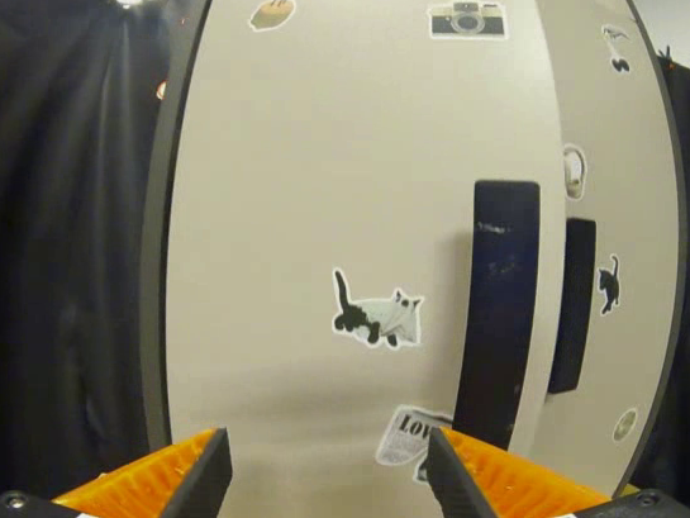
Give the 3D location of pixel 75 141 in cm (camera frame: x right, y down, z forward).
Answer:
(-60.6, -30.2, 72.9)

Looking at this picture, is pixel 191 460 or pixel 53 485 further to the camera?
pixel 53 485

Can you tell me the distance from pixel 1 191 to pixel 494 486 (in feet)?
2.62

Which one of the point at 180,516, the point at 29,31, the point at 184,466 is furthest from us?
the point at 29,31

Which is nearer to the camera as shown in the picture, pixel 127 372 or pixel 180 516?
pixel 180 516

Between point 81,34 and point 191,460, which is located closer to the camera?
point 191,460

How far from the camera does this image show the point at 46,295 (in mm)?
680

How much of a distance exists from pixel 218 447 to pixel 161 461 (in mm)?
26

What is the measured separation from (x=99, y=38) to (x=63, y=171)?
0.39m

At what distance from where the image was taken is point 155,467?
10.7 cm

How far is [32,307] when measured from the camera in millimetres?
629

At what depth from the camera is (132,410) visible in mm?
791

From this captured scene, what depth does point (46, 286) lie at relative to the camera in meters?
0.68

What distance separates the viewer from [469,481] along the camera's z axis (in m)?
0.10

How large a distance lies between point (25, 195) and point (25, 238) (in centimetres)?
9.5

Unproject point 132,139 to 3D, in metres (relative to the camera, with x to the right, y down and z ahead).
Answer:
(-0.483, -0.308, 0.794)

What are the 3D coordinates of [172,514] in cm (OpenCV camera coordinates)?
(-4.6, 7.9, 8.1)

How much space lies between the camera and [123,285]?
79.7 cm

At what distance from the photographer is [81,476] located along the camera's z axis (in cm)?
72.0

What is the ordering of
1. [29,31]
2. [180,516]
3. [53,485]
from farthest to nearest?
[53,485], [29,31], [180,516]

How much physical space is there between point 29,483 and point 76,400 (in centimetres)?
27.6

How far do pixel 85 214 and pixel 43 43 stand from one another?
0.45m

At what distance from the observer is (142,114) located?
795 mm
